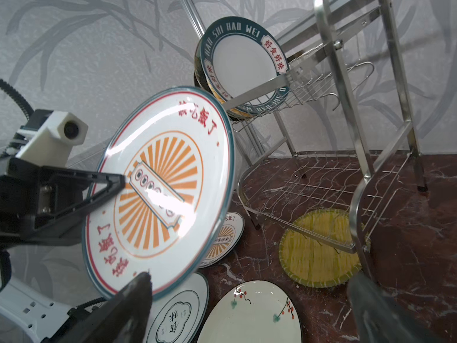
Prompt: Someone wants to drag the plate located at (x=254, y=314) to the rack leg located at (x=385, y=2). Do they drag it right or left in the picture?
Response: right

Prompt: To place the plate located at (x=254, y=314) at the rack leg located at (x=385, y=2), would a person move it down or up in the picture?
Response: up

